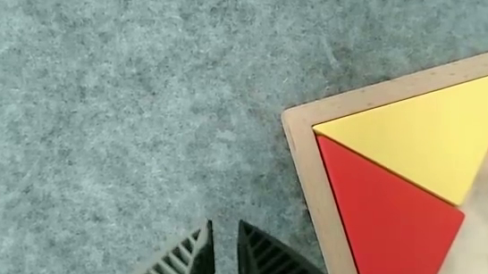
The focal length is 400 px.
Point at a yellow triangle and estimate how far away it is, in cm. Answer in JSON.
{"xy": [432, 137], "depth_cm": 17.0}
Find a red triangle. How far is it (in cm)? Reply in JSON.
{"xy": [399, 228], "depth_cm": 16.4}
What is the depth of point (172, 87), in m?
0.177
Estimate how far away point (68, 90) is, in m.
0.176
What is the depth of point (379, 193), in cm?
16.6
